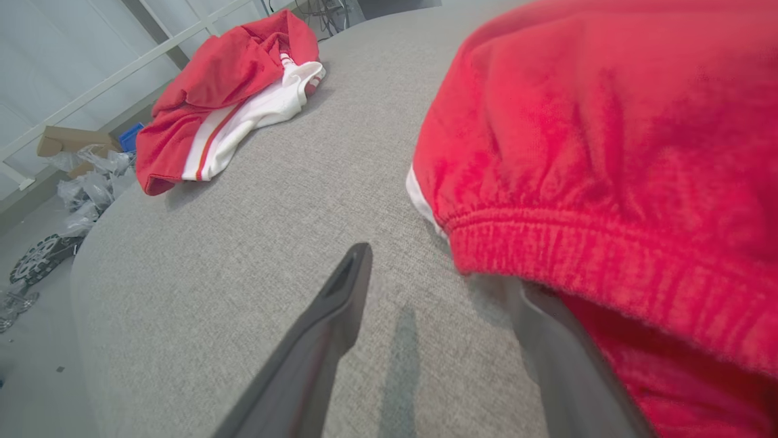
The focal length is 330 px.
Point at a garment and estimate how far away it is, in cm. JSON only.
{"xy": [247, 80], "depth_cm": 26.8}
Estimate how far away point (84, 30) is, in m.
1.439
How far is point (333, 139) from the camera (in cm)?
21.9
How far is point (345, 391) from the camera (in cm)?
11.4
